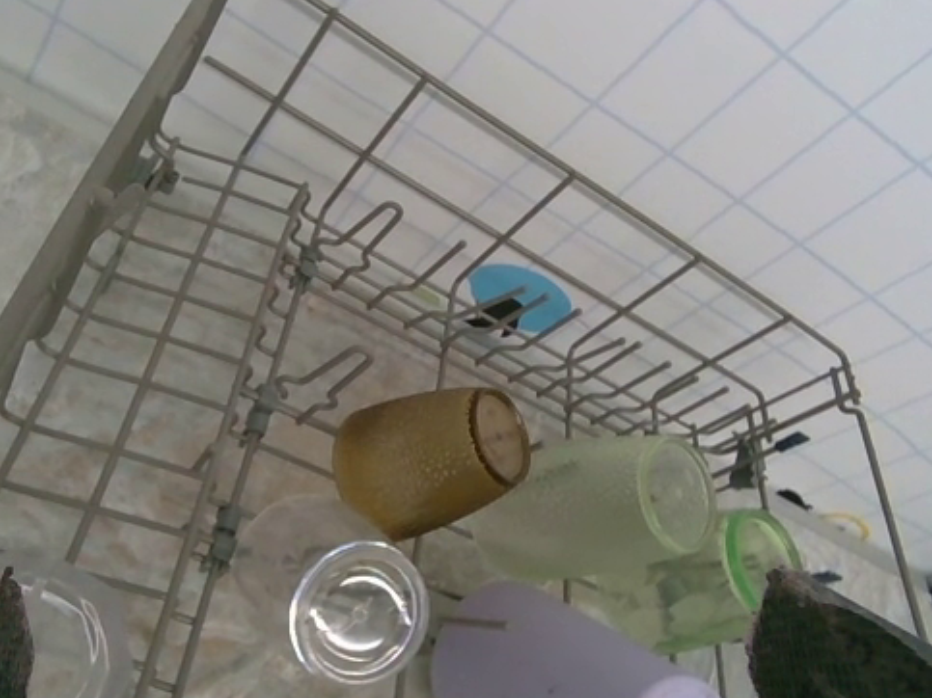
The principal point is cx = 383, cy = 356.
1. Suppose the camera sits at the origin with axes x forward, y left, z up. Where, in inches, is the amber cup?
(14.2, -0.7, -1.9)
